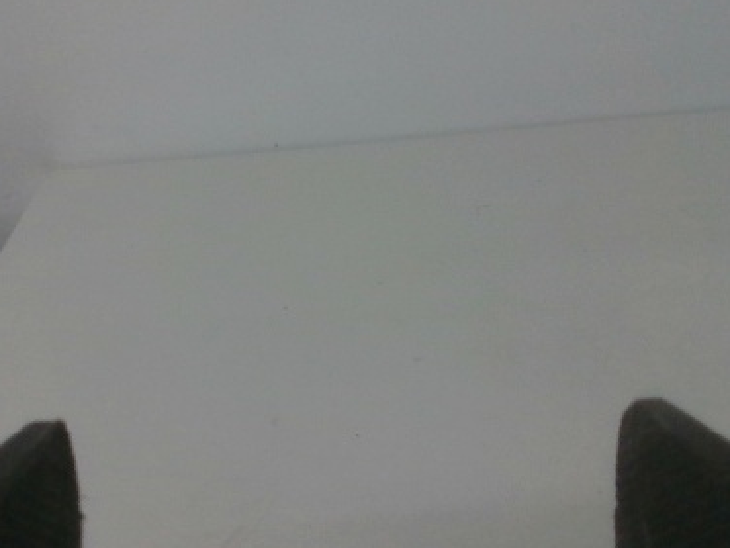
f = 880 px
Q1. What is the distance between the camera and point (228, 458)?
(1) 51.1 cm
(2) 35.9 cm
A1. (2) 35.9 cm

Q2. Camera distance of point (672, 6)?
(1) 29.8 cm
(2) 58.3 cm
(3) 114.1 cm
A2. (2) 58.3 cm

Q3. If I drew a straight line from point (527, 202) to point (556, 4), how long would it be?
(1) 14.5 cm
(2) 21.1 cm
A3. (1) 14.5 cm

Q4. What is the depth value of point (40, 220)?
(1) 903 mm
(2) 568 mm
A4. (2) 568 mm

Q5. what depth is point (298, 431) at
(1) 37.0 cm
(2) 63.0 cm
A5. (1) 37.0 cm

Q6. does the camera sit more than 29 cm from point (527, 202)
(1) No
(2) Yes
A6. (2) Yes

